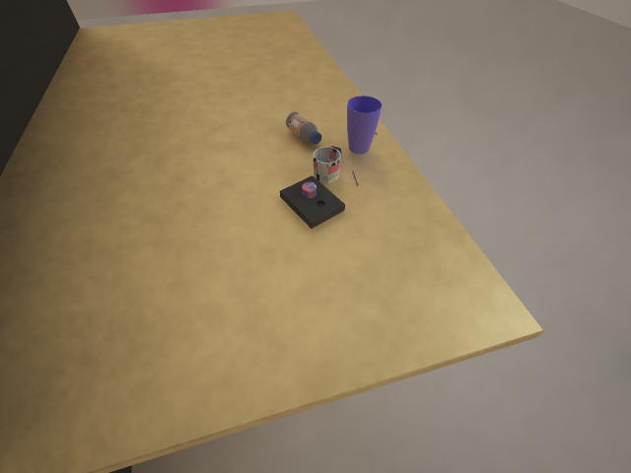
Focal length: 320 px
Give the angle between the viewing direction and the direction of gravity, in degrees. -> 40
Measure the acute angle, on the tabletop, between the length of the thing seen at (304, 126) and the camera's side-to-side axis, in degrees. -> 53
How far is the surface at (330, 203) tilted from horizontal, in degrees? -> 0
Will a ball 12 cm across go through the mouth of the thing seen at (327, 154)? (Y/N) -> N
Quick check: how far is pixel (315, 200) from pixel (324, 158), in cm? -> 14
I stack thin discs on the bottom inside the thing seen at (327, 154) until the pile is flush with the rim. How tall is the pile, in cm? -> 5
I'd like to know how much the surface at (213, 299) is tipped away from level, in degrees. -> 0
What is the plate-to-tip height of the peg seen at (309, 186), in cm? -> 2
